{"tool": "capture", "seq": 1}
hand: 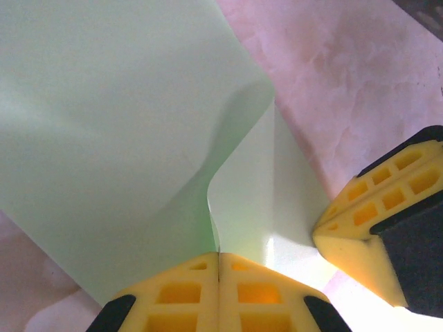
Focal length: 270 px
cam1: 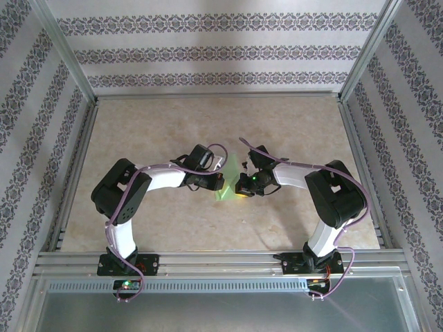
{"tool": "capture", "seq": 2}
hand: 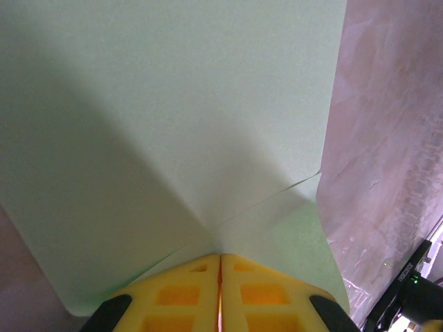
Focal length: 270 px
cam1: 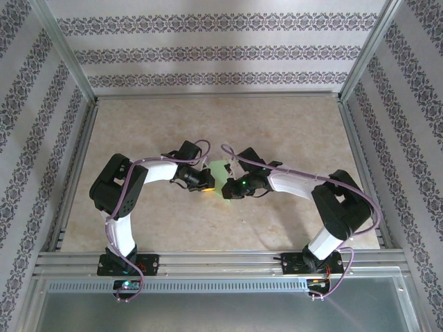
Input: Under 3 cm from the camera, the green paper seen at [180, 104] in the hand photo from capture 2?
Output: No
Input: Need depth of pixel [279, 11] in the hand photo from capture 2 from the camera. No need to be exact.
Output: 7 cm from the camera.
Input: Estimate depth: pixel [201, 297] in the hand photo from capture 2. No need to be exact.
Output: Close to 6 cm.
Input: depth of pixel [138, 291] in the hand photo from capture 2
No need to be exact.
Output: 7 cm.
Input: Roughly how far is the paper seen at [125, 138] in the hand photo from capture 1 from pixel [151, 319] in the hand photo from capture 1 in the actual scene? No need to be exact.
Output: Estimated: 5 cm.
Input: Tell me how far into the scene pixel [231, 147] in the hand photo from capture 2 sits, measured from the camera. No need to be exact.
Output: That's 8 cm.
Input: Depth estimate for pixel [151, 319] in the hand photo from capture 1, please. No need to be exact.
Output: Approximately 6 cm.
